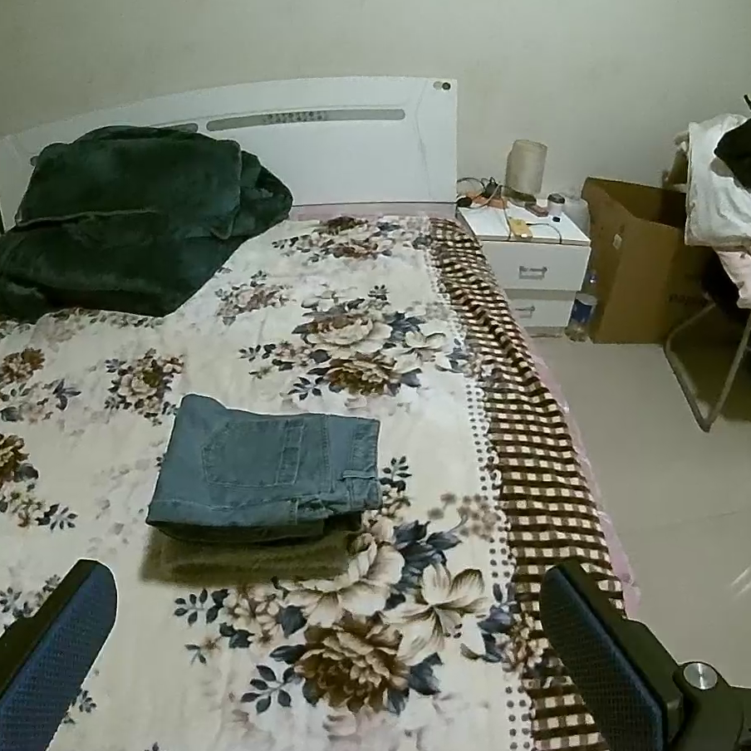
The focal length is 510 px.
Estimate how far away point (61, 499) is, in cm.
80.5
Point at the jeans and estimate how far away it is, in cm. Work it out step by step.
Position in the image: (239, 478)
Edge pixels: (162, 463), (379, 494)
Apparent size = √((379 - 162)² + (494 - 463)²) = 219 px
Actual size ≈ 28.9 cm
Distance = focal length · actual size / apparent size = 510 · 28.9 / 219 = 67.3 cm
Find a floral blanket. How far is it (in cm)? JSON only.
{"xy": [378, 733], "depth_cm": 54.3}
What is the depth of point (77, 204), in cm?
122.1
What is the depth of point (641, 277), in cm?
158.0
